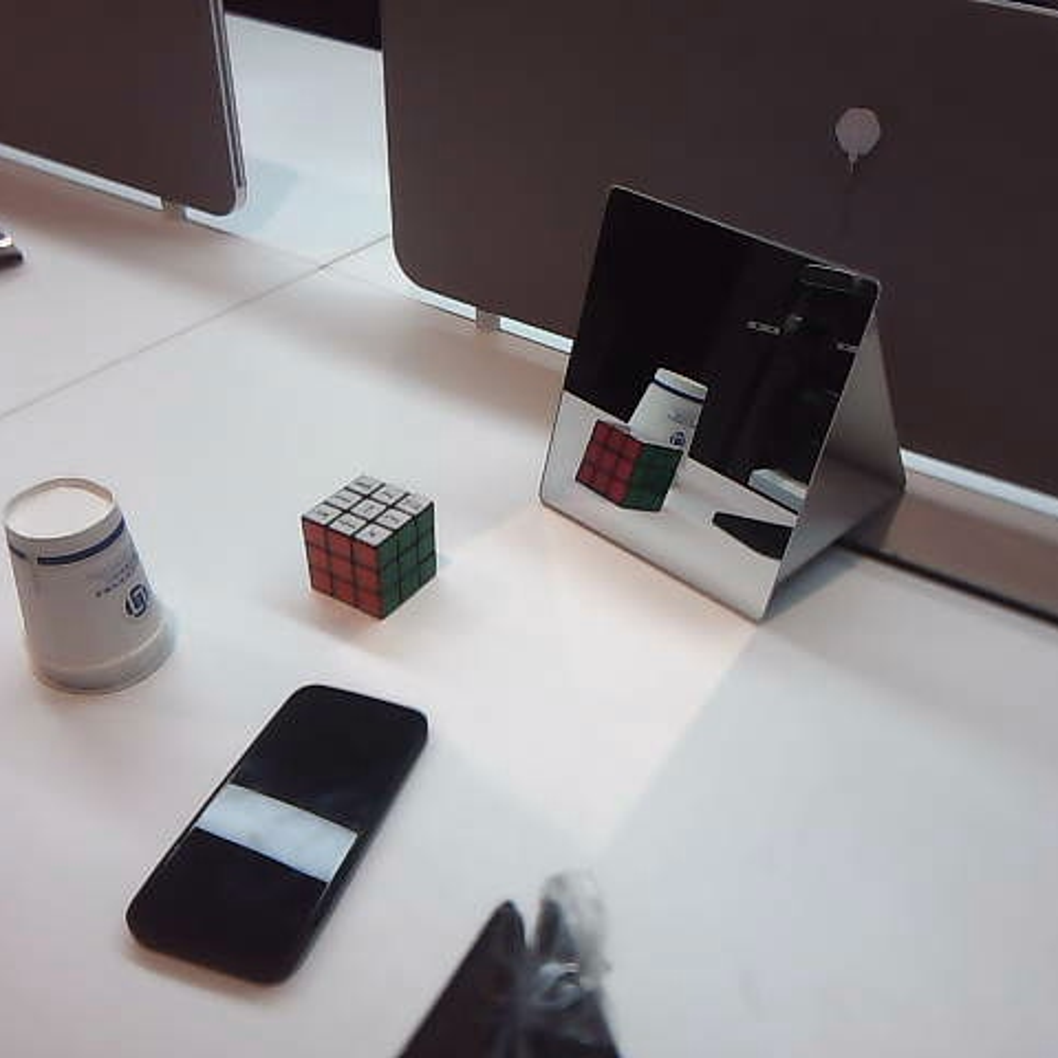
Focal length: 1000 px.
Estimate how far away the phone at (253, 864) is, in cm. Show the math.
Physical size ≈ 15.7 cm
Edges: (198, 962), (352, 692)
Size in pixels = √((352 − 198)² + (962 − 692)²) = 311 px
Depth = focal length × physical size / size in pixels = 1000 × 15.7 / 311 = 50.5 cm
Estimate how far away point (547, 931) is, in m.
0.468
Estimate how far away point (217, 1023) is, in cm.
42.1
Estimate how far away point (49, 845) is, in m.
0.480
